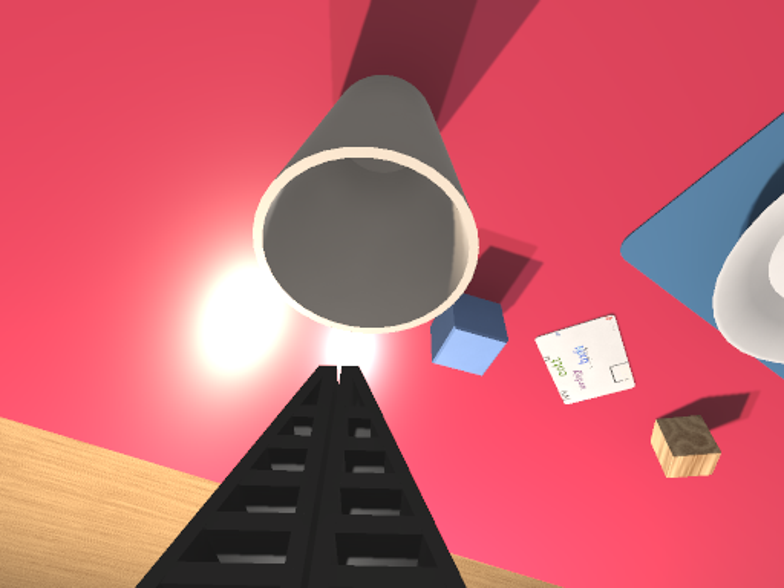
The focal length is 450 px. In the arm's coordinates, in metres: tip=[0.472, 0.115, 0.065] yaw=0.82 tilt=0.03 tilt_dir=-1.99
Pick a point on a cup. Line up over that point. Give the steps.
Cup: pixel (369, 216)
Where the gripper would land: (378, 137)
Offset right in the image: about -0.001 m
Offset up in the image: about -0.023 m
Image right, in the arm's axes = (cos(yaw), sin(yaw)) = (cos(0.82), sin(0.82)) = (0.682, 0.731)
Image up, in the arm's axes = (-sin(yaw), cos(yaw)) = (-0.731, 0.682)
Move = offset right * image right + offset up * image up = -0.001 * (0.682, 0.731) + (-0.023) * (-0.731, 0.682) = (0.016, -0.016) m
Goal = tip + move = (0.472, 0.115) + (0.016, -0.016) = (0.488, 0.099) m
Distance to move = sqrt(0.016^2 + (-0.016)^2) = 0.023 m
Lined up to begin with (within 0.02 m)? 0.023 >= 0.02, so no
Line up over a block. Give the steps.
Block: pixel (469, 334)
Where the gripper would land: (378, 137)
Offset right in the image: about 0.059 m
Offset up in the image: about -0.104 m
Image right, in the arm's axes = (cos(yaw), sin(yaw)) = (cos(0.82), sin(0.82)) = (0.682, 0.731)
Image up, in the arm's axes = (-sin(yaw), cos(yaw)) = (-0.731, 0.682)
Move = offset right * image right + offset up * image up = 0.059 * (0.682, 0.731) + (-0.104) * (-0.731, 0.682) = (0.116, -0.028) m
Goal = tip + move = (0.472, 0.115) + (0.116, -0.028) = (0.588, 0.087) m
Distance to move = sqrt(0.116^2 + (-0.028)^2) = 0.119 m
Lined up to begin with (within 0.02 m)? 0.119 >= 0.02, so no
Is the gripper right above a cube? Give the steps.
Cube: pixel (685, 446)
Where the gripper would land: (378, 137)
Offset right in the image: about 0.246 m
Offset up in the image: about -0.224 m
Image right, in the arm's axes = (cos(yaw), sin(yaw)) = (cos(0.82), sin(0.82)) = (0.682, 0.731)
Image up, in the arm's axes = (-sin(yaw), cos(yaw)) = (-0.731, 0.682)
Move = offset right * image right + offset up * image up = 0.246 * (0.682, 0.731) + (-0.224) * (-0.731, 0.682) = (0.332, 0.027) m
Goal = tip + move = (0.472, 0.115) + (0.332, 0.027) = (0.804, 0.142) m
Distance to move = sqrt(0.332^2 + 0.027^2) = 0.333 m
Lined up (within 0.02 m)? 0.333 >= 0.02, so no
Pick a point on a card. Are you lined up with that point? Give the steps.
Card: pixel (587, 359)
Where the gripper would land: (378, 137)
Offset right in the image: about 0.156 m
Offset up in the image: about -0.158 m
Image right, in the arm's axes = (cos(yaw), sin(yaw)) = (cos(0.82), sin(0.82)) = (0.682, 0.731)
Image up, in the arm's axes = (-sin(yaw), cos(yaw)) = (-0.731, 0.682)
Move = offset right * image right + offset up * image up = 0.156 * (0.682, 0.731) + (-0.158) * (-0.731, 0.682) = (0.222, 0.006) m
Goal = tip + move = (0.472, 0.115) + (0.222, 0.006) = (0.694, 0.121) m
Distance to move = sqrt(0.222^2 + 0.006^2) = 0.222 m
Lined up (within 0.02 m)? 0.222 >= 0.02, so no
